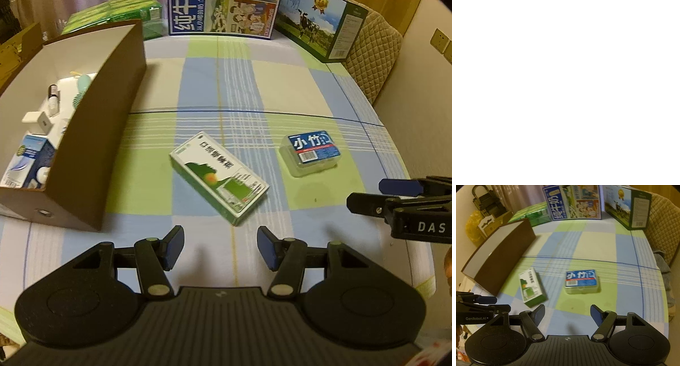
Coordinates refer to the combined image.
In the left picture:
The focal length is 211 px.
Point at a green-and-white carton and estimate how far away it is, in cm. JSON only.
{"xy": [218, 177], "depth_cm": 23.6}
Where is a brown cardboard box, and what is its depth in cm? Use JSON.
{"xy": [93, 146], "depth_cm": 20.1}
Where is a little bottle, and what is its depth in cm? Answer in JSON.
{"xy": [53, 98], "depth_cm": 29.7}
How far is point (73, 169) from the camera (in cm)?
16.1
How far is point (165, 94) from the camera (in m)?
0.340
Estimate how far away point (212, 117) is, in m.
0.322
